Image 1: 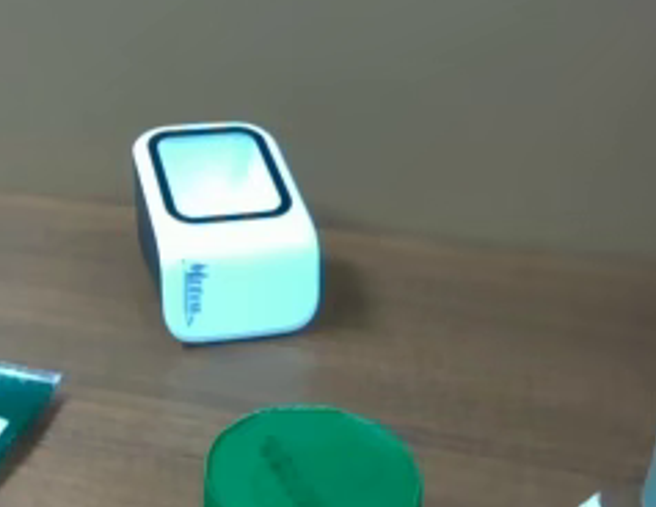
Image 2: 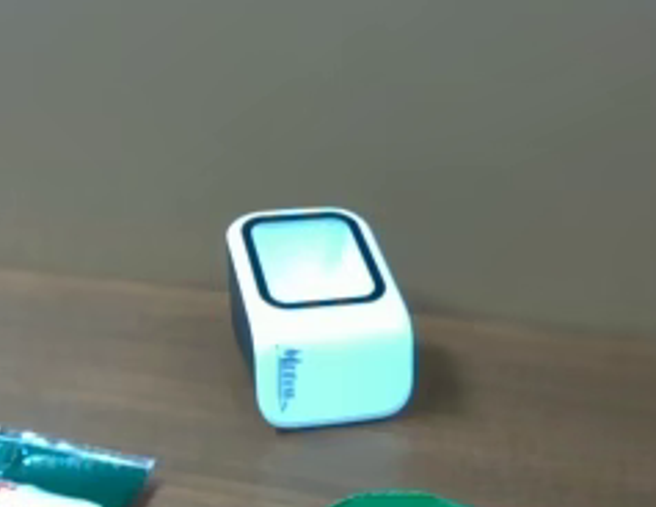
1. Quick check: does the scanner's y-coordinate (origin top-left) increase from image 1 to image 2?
Yes
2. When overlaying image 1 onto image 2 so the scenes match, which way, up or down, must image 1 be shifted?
Down
